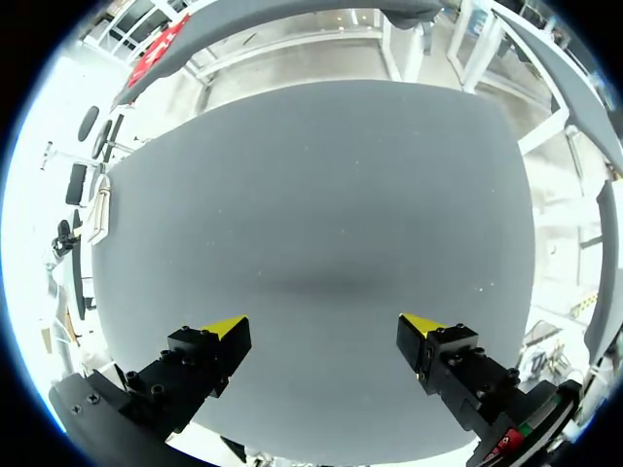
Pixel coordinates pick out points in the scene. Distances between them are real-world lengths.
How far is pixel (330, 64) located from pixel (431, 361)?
160.2 centimetres
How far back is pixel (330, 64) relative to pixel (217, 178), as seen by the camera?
76.7 centimetres
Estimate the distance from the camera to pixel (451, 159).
21.4 centimetres
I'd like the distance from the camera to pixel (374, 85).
23.5 centimetres
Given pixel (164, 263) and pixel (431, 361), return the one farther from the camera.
Pixel (164, 263)
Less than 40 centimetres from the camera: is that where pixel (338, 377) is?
Yes
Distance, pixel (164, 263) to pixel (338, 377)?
33.6 centimetres
